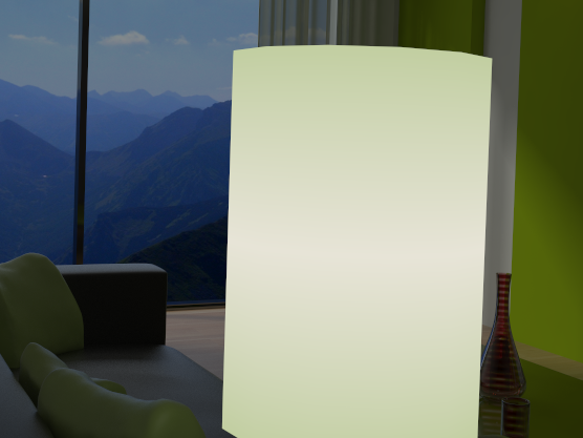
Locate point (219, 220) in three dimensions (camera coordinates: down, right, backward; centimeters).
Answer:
(1, -94, -1224)

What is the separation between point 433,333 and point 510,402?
1757mm

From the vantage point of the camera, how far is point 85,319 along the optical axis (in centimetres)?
351

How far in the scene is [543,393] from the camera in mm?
3052

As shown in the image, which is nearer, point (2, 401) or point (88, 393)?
point (88, 393)

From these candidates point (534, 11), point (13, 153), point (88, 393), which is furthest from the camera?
point (13, 153)

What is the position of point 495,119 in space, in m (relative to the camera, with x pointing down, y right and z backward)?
(-0.62, 1.28, -5.77)

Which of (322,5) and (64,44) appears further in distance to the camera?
(64,44)

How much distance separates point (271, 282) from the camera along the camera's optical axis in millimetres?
914

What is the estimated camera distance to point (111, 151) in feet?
39.3

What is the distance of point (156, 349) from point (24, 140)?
8.77 metres

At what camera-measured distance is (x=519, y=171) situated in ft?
17.8

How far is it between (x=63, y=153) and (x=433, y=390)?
37.3 ft

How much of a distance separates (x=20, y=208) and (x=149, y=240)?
1.66 m

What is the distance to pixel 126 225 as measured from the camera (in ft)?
39.8

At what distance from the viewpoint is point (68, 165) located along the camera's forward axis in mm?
11852

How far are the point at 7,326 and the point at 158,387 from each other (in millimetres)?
558

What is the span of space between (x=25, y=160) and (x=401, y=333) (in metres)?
11.3

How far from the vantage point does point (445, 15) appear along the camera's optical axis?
608 centimetres

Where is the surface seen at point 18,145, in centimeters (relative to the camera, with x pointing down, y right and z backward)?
(-92, -339, -1160)

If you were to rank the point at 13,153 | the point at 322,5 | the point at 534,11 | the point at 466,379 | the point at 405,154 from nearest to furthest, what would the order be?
the point at 405,154 → the point at 466,379 → the point at 534,11 → the point at 322,5 → the point at 13,153

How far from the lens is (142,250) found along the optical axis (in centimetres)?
1218
